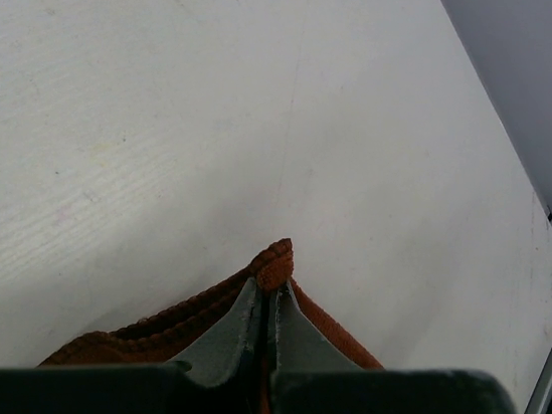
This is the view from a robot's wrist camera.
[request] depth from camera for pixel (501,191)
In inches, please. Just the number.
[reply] 15.0
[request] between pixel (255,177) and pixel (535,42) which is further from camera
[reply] pixel (535,42)
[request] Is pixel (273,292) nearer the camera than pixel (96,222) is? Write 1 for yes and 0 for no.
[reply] 1
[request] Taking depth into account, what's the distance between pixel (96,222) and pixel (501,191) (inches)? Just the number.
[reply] 14.4
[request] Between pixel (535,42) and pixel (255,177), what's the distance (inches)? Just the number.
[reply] 13.7
